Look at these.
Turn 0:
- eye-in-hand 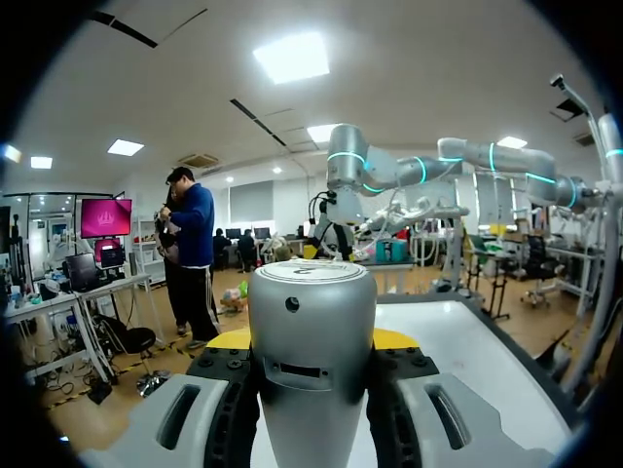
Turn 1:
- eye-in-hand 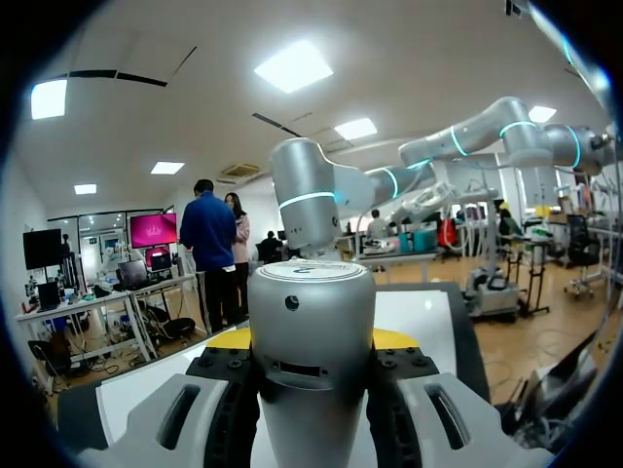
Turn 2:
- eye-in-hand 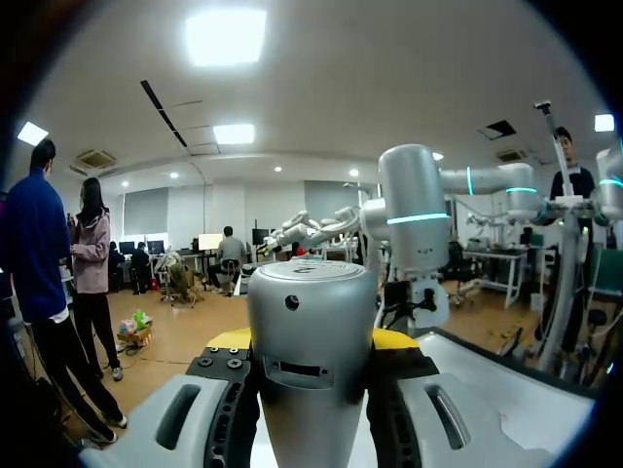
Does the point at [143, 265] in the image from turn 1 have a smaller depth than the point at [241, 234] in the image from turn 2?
Yes.
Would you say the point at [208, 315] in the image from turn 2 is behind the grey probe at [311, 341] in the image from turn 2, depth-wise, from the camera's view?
Yes.
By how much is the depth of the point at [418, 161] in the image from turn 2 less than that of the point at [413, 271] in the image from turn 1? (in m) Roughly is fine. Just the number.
3.1
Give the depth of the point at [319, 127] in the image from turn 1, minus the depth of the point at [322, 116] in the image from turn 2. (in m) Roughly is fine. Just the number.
0.5
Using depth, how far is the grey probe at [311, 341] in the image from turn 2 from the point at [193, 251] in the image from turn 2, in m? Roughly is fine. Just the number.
4.9
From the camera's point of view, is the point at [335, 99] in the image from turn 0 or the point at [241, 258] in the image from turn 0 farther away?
point at [241, 258] in the image from turn 0
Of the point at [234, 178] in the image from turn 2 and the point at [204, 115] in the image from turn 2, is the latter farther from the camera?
No.
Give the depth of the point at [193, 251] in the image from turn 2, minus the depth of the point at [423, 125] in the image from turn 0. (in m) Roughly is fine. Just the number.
1.5
